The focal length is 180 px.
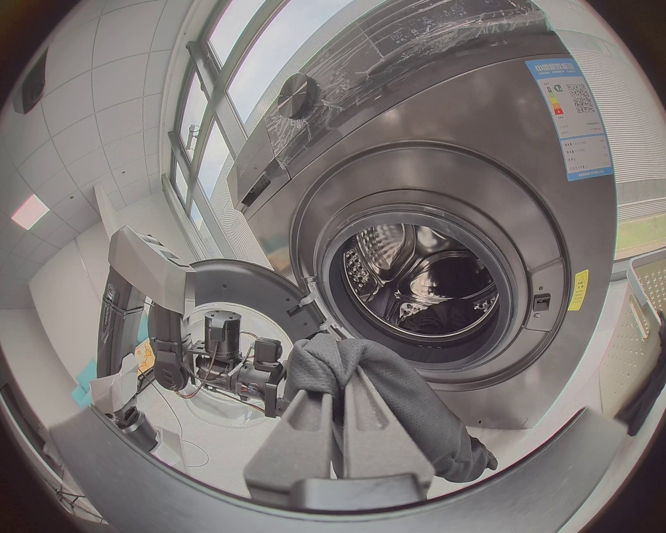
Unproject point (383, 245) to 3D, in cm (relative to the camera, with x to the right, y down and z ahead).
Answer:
(16.4, -6.9, 57.5)

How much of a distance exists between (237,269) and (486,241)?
39.2 centimetres

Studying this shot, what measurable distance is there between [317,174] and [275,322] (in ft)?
0.96

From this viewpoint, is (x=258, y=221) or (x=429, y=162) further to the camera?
(x=258, y=221)

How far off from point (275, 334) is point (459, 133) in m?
0.43

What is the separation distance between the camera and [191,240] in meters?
2.91

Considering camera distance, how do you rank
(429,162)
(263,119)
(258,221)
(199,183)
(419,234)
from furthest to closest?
(199,183) > (419,234) > (258,221) > (263,119) > (429,162)

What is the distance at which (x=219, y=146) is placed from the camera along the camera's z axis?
1.39 meters

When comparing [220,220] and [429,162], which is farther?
[220,220]

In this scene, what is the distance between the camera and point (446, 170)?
0.15 meters

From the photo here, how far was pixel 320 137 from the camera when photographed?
7.47 inches

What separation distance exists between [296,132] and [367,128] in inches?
3.78

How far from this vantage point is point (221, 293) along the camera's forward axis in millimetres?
324

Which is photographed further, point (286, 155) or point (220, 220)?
point (220, 220)

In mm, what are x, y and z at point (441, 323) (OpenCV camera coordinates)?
(251, 134, 373)

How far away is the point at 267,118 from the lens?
221 millimetres

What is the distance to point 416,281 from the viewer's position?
1.886 ft

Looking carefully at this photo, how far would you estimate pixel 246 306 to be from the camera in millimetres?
340

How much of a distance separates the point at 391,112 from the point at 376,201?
10.1 centimetres

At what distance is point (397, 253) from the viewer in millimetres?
554

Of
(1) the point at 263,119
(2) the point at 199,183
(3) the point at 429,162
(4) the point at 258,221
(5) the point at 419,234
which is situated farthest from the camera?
(2) the point at 199,183

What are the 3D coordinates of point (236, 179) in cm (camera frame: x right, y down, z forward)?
(-21.1, -18.9, 33.9)

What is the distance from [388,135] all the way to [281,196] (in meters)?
0.20
